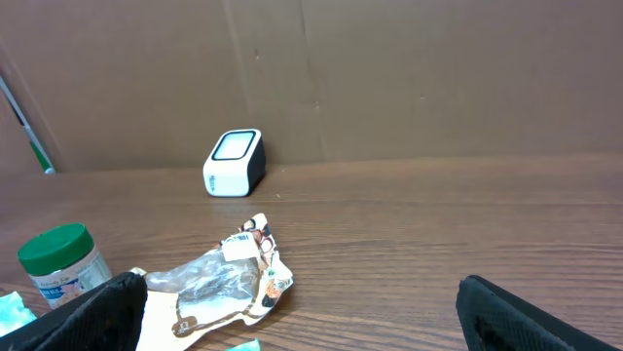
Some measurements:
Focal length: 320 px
To line up with the jar, the gripper must shift left.
The remaining forward travel before the fingers are even with the jar is 197 millimetres.
